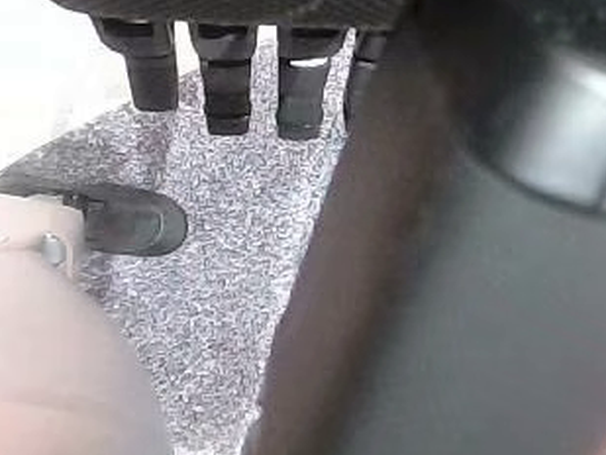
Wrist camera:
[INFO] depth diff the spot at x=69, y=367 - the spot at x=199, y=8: 85 mm
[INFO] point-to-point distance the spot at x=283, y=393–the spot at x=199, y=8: 54 mm
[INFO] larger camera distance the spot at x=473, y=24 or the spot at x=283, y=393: the spot at x=283, y=393
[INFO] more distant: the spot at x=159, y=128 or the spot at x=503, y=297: the spot at x=159, y=128
